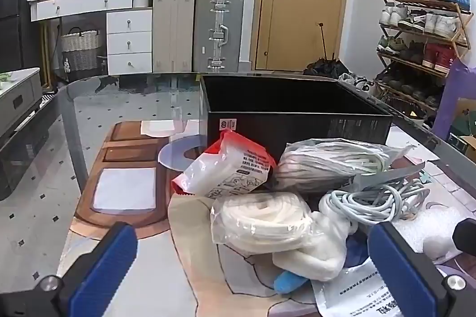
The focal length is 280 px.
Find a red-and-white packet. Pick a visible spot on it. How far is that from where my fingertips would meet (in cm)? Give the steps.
Where the fingertips would meet: pixel (253, 215), depth: about 13.1 cm
Red-and-white packet: pixel (233, 166), depth: about 17.9 cm
Forward = object depth - fingertip depth = 17.9 - 13.1 = 4.8 cm
Right of the fingertips: about -1.3 cm
Down from the fingertips: about -2.0 cm
Straight-line distance = sqrt(forward^2 + right^2 + down^2) = sqrt(4.8^2 + (-1.3)^2 + (-2.0)^2) = 5.4 cm
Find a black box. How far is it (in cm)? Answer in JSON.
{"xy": [266, 117], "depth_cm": 22.0}
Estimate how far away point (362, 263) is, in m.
0.17
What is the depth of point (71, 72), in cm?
179.7
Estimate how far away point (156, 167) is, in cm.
26.4
